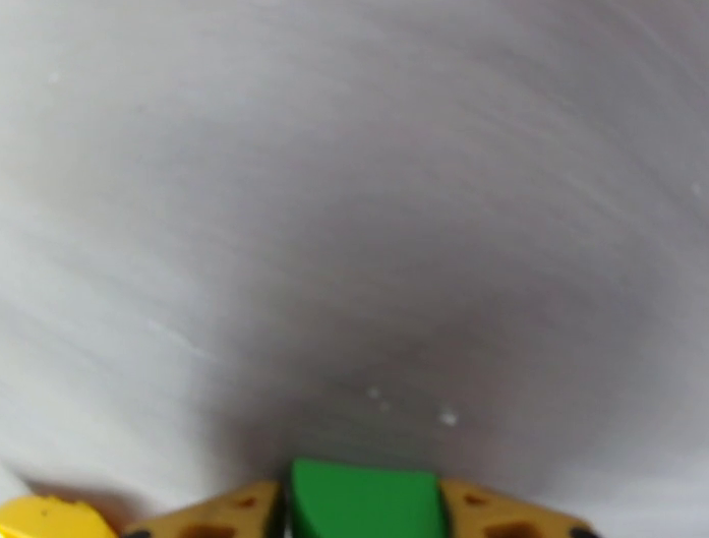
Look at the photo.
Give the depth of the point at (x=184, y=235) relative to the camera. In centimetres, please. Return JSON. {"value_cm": 6.9}
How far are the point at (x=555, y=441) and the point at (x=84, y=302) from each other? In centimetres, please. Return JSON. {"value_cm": 10.7}
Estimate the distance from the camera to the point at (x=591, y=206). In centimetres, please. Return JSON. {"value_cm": 6.6}
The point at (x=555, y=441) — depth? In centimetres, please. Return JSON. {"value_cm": 8.3}
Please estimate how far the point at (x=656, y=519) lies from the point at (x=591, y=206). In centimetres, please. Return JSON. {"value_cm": 12.4}
